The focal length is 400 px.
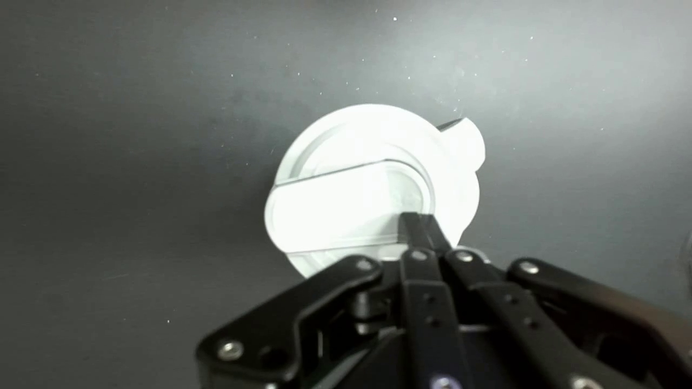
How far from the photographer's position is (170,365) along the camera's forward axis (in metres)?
0.409

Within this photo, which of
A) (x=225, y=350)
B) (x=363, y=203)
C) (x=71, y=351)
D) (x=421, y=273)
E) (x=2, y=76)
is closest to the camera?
(x=225, y=350)

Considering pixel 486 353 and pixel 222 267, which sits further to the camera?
pixel 222 267

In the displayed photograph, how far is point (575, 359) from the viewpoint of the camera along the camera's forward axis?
75 mm

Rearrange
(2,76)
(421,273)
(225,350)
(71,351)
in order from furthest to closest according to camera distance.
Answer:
(71,351)
(2,76)
(421,273)
(225,350)

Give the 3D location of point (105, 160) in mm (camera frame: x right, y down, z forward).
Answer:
(-235, -35, 384)

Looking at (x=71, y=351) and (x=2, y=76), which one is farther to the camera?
(x=71, y=351)

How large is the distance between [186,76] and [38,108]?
14.0 cm

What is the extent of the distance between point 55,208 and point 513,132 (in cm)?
46.3

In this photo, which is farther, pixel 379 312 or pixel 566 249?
pixel 566 249

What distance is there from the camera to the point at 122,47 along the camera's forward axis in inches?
14.75

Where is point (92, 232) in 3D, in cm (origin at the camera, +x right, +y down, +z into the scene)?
(-25.1, 3.5, 38.9)

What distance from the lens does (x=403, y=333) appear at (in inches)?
3.68

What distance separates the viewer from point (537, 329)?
8.7 centimetres

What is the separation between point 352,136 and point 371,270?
0.070m

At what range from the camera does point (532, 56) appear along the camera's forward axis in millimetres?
409

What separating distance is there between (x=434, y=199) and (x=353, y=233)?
0.129 feet

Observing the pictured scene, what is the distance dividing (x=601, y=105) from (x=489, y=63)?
13.0 centimetres

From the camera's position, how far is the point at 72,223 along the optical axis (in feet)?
1.269

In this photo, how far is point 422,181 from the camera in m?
0.174

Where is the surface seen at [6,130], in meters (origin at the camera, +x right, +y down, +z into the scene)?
(-0.322, -0.062, 0.373)

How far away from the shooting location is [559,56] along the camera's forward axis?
411 mm

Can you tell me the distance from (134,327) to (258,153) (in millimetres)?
217
